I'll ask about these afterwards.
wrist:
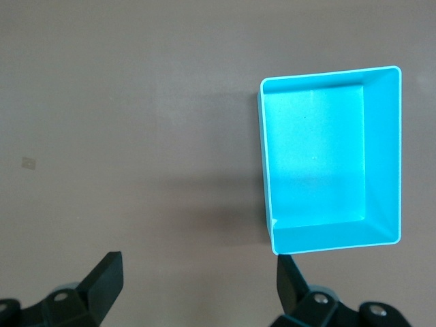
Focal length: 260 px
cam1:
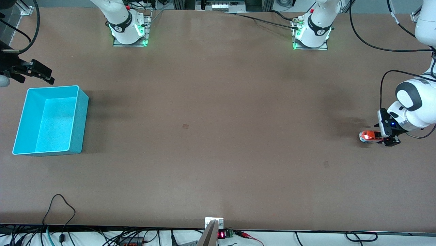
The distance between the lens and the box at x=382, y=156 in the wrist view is 50.7 centimetres.
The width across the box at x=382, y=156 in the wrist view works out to 24.1 centimetres.
